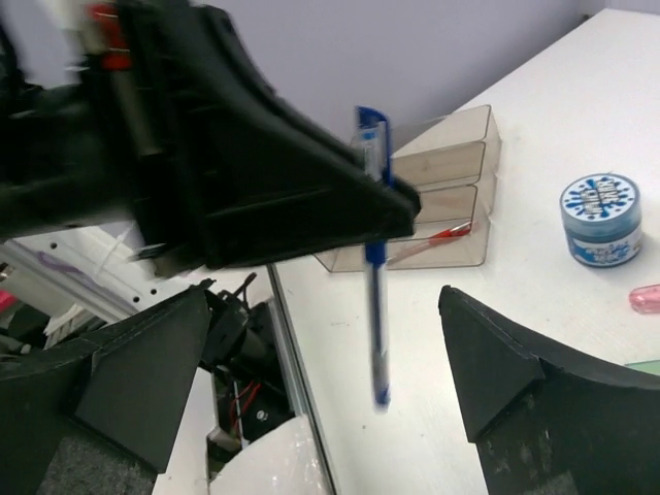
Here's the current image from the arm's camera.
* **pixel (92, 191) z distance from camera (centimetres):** 16
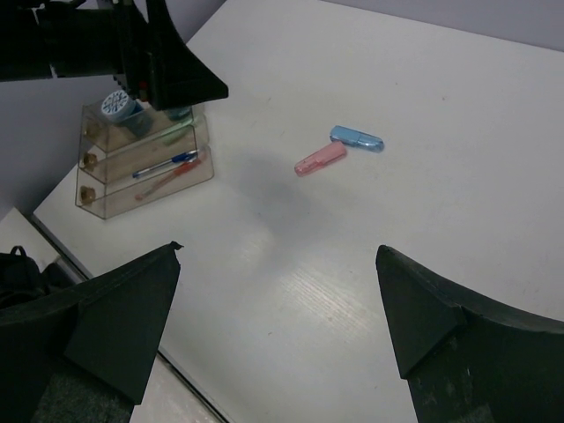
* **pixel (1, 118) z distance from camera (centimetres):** 61
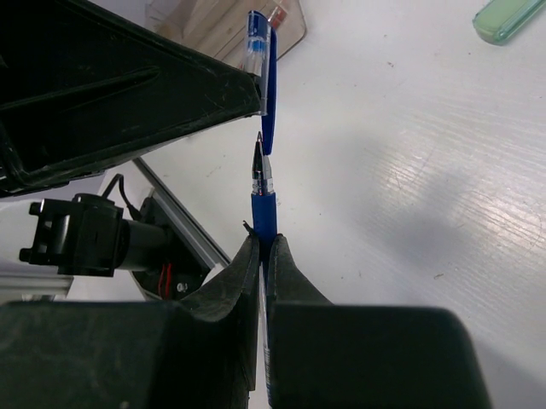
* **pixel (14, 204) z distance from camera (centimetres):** 33
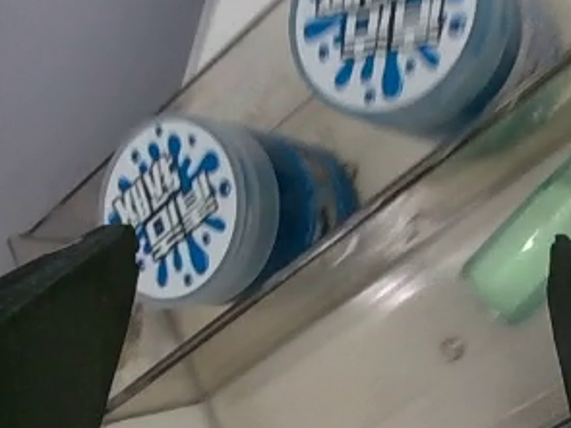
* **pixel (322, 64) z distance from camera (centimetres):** 22
